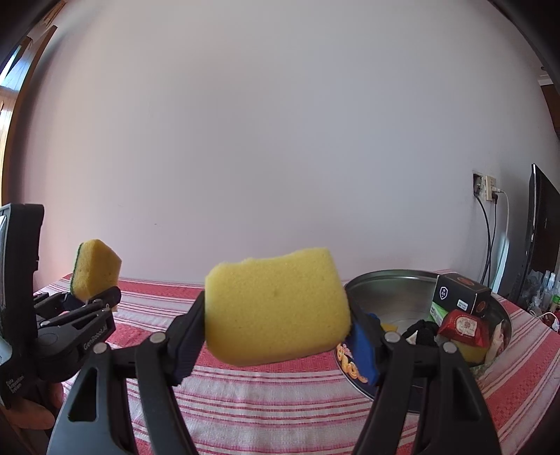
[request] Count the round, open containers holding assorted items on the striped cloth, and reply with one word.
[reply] One
[request] What is the distance between the camera and pixel x=446, y=167 (mm)?
[reply] ~431 mm.
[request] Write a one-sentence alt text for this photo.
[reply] A black gripper holds a yellow object above a red and white striped cloth, with a round container of assorted items to the right.
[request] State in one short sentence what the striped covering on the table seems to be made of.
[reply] It seems to be made of woven fabric.
